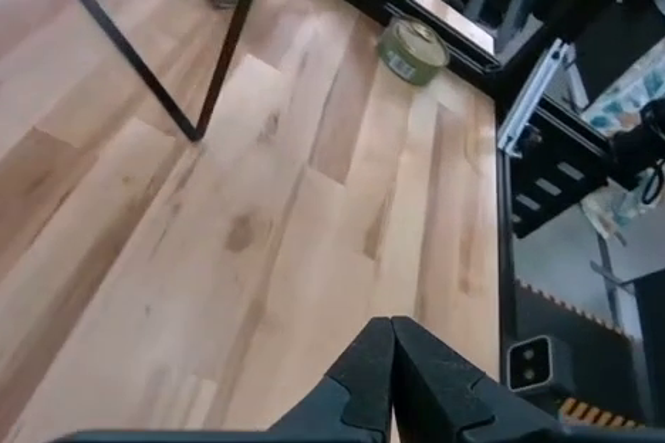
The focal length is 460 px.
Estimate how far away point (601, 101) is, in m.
3.099
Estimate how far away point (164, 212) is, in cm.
32.1
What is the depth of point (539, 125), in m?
0.684
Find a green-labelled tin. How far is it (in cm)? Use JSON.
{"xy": [411, 47], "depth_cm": 55.1}
